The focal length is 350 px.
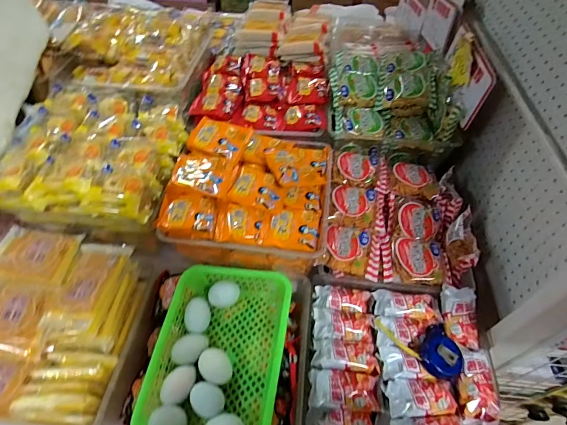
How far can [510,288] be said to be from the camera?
0.674 metres

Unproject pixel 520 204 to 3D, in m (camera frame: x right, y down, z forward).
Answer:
(0.446, -0.015, 0.659)

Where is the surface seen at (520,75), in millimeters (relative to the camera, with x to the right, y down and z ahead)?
(470, -271, 692)

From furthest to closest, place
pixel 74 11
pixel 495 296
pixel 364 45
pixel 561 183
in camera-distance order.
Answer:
pixel 364 45
pixel 74 11
pixel 495 296
pixel 561 183

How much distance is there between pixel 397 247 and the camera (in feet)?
2.258

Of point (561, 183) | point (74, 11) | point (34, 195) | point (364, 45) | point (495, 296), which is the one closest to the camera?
point (561, 183)

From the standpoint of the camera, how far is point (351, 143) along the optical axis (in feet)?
2.682

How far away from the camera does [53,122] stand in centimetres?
69.5

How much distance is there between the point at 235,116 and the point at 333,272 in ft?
1.392

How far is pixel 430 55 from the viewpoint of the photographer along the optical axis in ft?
2.856

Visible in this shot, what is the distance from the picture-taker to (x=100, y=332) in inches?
22.66

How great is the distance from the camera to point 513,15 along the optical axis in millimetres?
736

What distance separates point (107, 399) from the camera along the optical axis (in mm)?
534

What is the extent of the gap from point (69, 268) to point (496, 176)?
2.851 ft

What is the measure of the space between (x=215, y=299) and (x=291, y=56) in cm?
69.5

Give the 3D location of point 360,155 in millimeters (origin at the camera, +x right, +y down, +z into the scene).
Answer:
(174, -128, 785)

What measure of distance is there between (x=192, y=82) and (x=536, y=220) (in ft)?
2.565

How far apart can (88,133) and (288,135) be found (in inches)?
15.98

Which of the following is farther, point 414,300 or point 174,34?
point 174,34

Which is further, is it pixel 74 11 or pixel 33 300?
pixel 74 11

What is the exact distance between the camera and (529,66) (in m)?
0.669

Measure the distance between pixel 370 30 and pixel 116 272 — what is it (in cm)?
117.5

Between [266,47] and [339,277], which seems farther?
[266,47]
